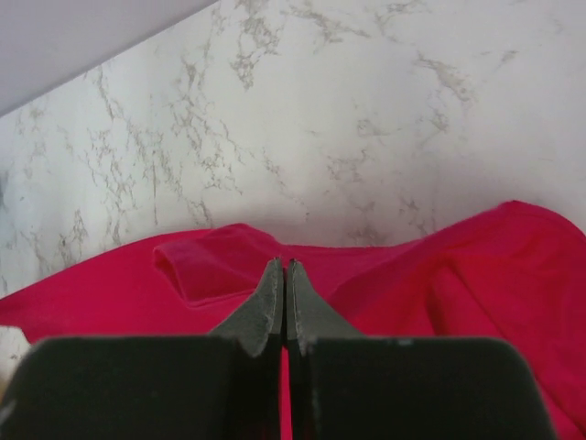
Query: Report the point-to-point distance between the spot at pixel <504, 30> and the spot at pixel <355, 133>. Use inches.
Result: Estimated: 5.9 in.
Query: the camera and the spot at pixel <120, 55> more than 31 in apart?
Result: No.
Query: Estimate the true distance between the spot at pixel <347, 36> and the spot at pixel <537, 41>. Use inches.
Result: Estimated: 6.6 in.
